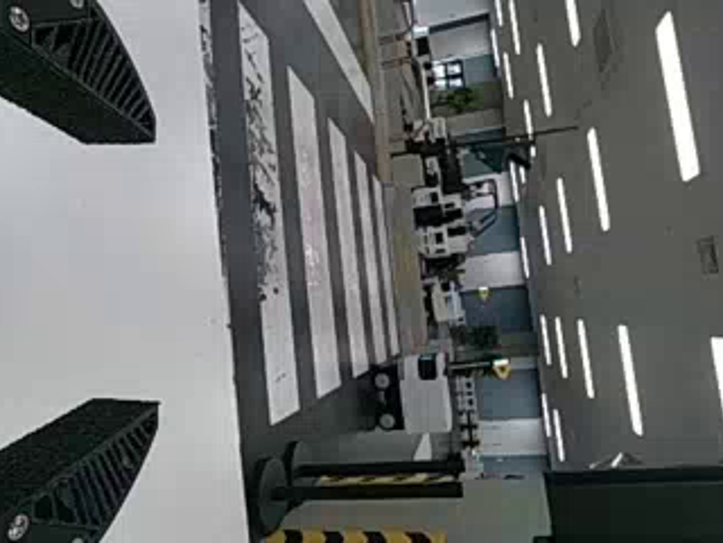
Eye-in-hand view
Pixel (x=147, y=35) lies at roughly 0.5 m from the camera.
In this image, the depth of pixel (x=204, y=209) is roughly 0.6 m.
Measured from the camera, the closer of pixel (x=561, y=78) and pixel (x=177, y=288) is pixel (x=177, y=288).
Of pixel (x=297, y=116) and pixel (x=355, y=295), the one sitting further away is pixel (x=355, y=295).
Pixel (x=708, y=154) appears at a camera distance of 3.5 m.
